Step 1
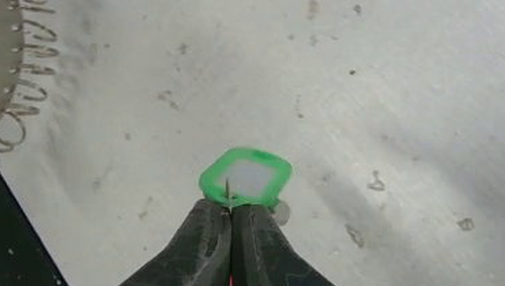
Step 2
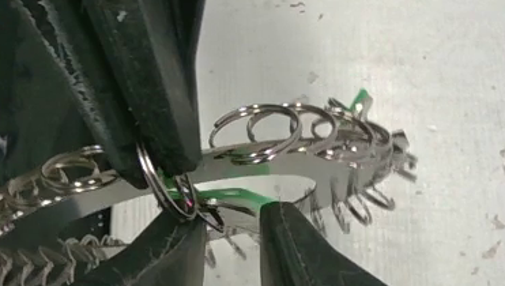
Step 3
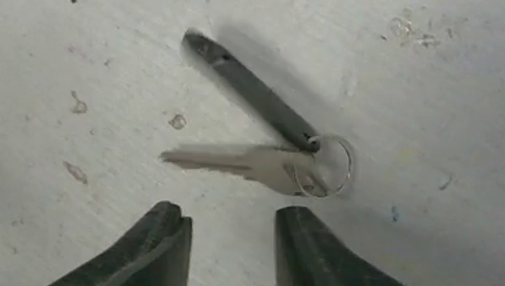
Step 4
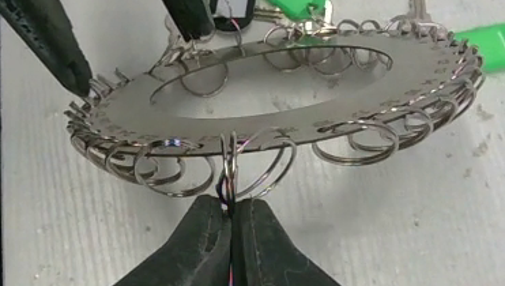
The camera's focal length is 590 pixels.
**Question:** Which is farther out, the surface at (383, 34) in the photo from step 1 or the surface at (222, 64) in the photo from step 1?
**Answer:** the surface at (222, 64) in the photo from step 1

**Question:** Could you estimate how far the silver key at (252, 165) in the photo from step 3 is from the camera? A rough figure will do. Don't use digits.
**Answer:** one hundred eighty-one millimetres

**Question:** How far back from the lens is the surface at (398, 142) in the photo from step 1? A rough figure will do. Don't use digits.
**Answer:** two hundred thirty-four millimetres

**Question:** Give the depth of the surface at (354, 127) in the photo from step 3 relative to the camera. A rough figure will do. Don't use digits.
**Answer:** one hundred sixty-seven millimetres

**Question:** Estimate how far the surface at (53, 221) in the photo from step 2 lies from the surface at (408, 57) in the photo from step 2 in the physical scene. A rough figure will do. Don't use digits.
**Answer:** two hundred fifty-seven millimetres

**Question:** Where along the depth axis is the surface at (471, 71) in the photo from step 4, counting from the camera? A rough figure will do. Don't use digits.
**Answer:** one hundred seventy millimetres

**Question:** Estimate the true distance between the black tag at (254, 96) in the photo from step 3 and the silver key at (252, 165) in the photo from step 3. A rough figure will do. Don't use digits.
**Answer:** twenty-one millimetres

